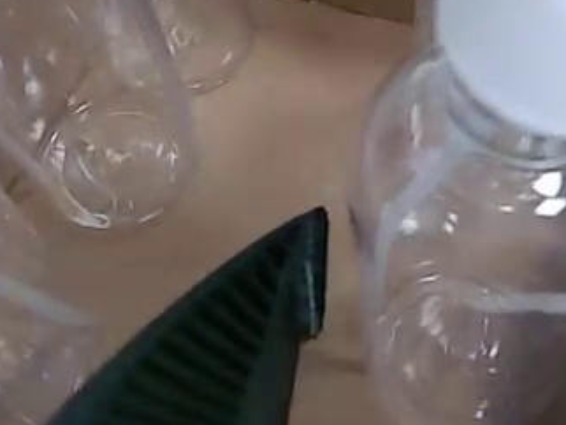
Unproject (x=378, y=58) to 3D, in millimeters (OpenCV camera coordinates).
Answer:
(26, -42, 215)

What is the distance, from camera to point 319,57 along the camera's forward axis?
8.60 inches

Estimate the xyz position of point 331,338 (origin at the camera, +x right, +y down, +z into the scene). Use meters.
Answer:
(0.011, 0.028, 0.181)

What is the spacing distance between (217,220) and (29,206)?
4.5 centimetres

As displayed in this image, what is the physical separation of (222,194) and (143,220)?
2.0 cm

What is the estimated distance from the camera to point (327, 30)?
0.222 meters

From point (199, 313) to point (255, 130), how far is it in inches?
4.25

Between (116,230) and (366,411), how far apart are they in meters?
0.074

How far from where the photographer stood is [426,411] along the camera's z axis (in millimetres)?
170

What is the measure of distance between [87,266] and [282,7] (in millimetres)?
89

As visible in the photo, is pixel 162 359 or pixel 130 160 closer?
pixel 162 359

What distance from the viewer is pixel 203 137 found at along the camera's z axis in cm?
21.1

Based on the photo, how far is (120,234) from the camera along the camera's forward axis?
7.87 inches

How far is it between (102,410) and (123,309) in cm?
9.8

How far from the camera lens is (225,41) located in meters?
0.214

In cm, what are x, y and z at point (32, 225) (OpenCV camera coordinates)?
(-5.9, 0.3, 20.2)

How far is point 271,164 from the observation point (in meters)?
0.205

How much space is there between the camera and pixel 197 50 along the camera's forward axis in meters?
0.211

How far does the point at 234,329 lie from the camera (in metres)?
0.107
